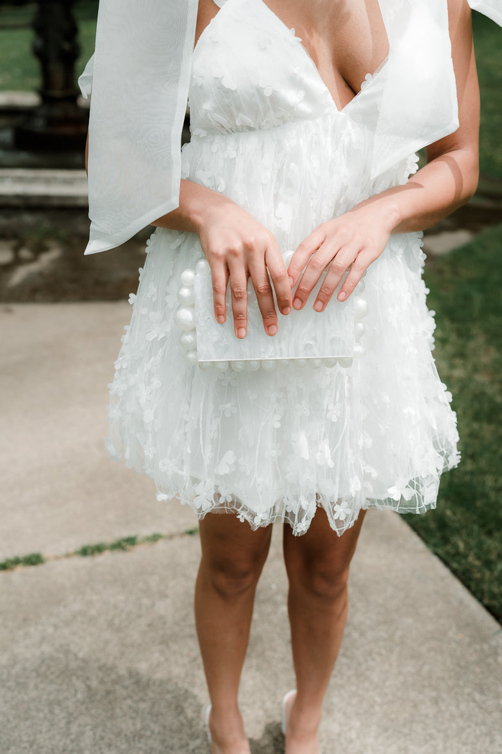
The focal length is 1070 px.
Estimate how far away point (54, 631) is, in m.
1.771
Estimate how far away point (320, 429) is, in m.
1.278
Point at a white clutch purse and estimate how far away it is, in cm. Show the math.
Pixel: (258, 345)
Edge pixels: (174, 319), (361, 336)
Span in pixels = √((361 - 174)² + (336 - 319)²) = 188 px
Actual span ≈ 21.0 cm
Depth = focal length · actual span / span in pixels = 1070 · 21.0 / 188 = 119.5 cm
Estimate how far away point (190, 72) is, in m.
1.220
